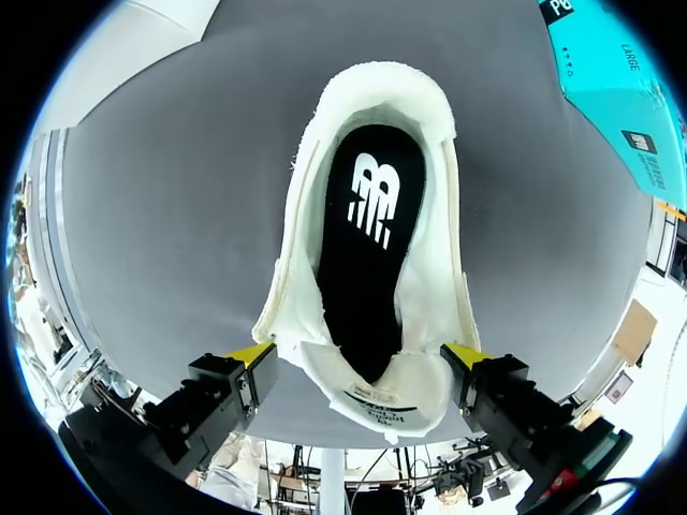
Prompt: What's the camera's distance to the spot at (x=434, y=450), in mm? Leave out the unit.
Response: 2074

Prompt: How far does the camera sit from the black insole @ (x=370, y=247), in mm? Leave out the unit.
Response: 147

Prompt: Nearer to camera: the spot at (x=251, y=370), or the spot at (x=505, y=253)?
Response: spot at (x=251, y=370)

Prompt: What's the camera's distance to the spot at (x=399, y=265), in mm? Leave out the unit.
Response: 149

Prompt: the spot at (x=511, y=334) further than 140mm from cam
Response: yes

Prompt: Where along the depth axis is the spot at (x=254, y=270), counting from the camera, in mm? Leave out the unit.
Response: 194

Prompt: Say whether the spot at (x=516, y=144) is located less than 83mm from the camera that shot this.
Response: no

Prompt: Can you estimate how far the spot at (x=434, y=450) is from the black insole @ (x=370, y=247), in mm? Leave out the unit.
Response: 3253

